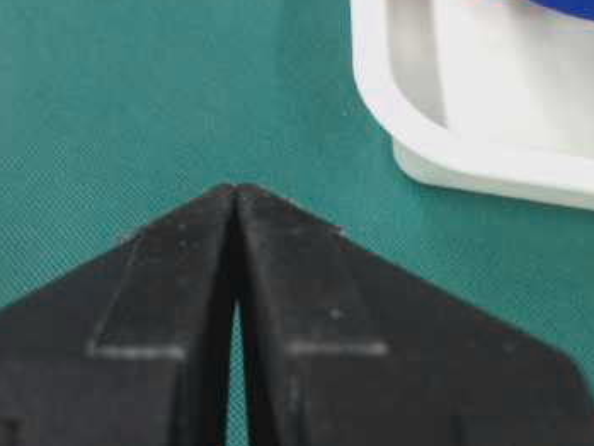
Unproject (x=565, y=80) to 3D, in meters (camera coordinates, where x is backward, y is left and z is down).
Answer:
(-0.348, -0.083, -0.044)

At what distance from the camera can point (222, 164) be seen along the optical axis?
0.307 metres

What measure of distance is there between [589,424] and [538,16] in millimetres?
297

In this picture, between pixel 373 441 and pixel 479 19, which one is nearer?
pixel 373 441

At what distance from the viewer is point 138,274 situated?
11.5 cm

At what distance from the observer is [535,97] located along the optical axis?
34.2 centimetres

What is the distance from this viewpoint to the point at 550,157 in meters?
0.290

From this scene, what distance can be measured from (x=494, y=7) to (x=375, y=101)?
95 mm

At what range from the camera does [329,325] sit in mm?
104

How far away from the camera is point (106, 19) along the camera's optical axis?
13.27 inches

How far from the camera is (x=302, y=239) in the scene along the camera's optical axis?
0.425 feet

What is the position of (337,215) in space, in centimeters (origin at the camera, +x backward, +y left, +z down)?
(-31.0, -1.1, -0.2)

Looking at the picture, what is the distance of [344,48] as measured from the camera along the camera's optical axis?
1.125 feet

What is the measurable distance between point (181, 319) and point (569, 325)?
205 mm

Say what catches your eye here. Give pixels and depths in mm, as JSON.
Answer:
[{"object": "case", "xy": [502, 102], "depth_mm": 339}]

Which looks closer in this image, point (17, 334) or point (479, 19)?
point (17, 334)

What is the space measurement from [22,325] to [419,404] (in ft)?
0.122

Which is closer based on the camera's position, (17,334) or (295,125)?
(17,334)
